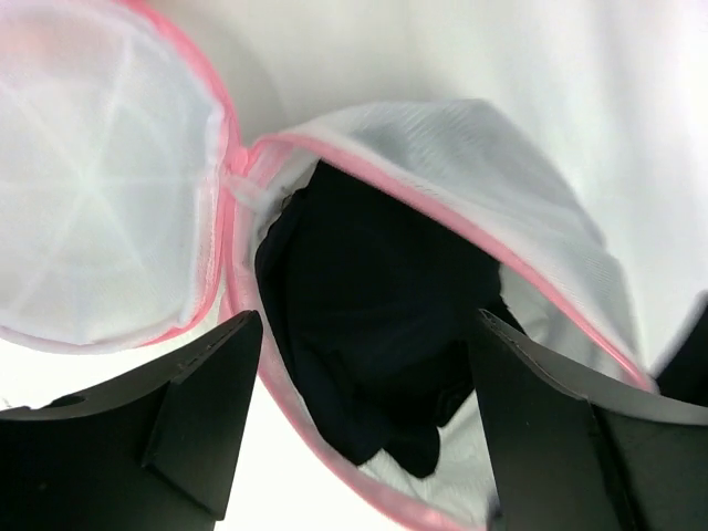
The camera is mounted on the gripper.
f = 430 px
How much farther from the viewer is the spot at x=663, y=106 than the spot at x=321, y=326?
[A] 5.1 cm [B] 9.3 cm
[B] 9.3 cm
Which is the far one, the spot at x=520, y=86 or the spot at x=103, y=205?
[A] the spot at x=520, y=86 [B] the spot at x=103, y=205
[A] the spot at x=520, y=86
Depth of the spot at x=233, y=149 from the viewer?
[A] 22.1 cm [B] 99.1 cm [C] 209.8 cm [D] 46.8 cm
[A] 22.1 cm
